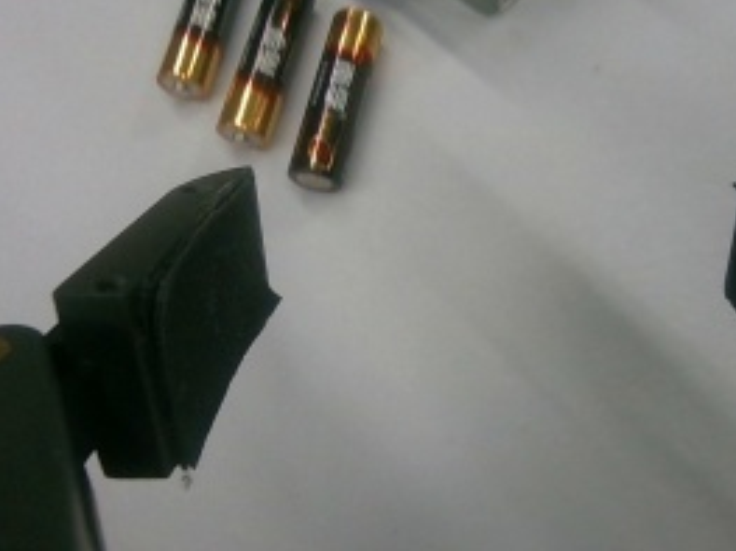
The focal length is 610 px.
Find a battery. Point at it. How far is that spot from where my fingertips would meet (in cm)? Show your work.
Where the fingertips would meet: at (500, 261), depth ~ 11.2 cm
Battery: at (334, 96), depth ~ 15.6 cm
Ahead = object depth - fingertip depth = 15.6 - 11.2 = 4.4 cm
Right of the fingertips ~ -3.9 cm
Down from the fingertips ~ -3.9 cm
Total distance = sqrt(ahead**2 + right**2 + down**2) = sqrt(4.4**2 + (-3.9)**2 + (-3.9)**2) = 7.1 cm
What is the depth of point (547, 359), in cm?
13.6
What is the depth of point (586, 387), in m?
0.133
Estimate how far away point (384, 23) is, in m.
0.176
